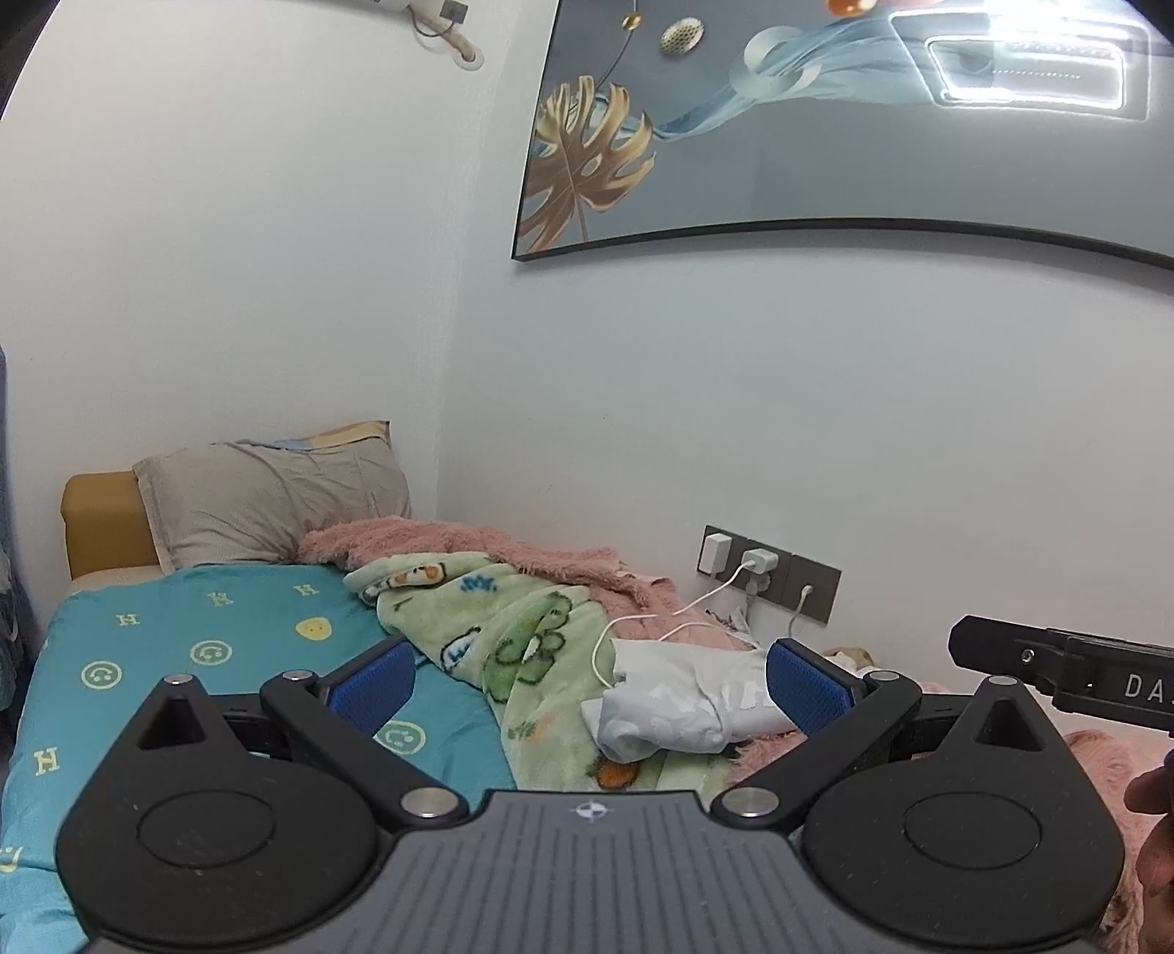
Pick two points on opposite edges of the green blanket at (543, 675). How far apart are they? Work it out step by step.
Actual span: about 20.7 cm
Edges: (496, 716), (606, 622)
Apparent span = sqrt((606 - 496)^2 + (716 - 622)^2) = 145 px
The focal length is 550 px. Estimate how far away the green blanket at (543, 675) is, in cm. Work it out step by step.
Distance = focal length * actual span / apparent span = 550 * 20.7 / 145 = 78.5 cm
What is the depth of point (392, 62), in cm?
111.7
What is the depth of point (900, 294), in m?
0.633
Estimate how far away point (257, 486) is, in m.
1.084
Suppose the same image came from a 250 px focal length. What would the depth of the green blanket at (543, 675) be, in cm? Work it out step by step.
Distance = focal length * actual span / apparent span = 250 * 20.7 / 145 = 35.7 cm
